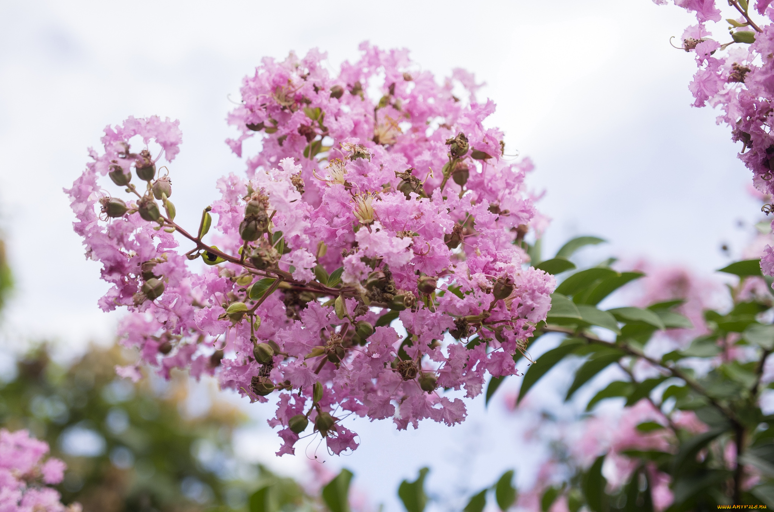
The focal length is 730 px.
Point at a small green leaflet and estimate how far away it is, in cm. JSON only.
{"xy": [577, 245], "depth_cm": 37.1}
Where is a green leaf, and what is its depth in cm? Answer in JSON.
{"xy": [546, 365], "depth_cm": 34.4}
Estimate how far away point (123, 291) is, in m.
0.26
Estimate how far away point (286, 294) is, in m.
0.27
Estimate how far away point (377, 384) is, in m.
0.26
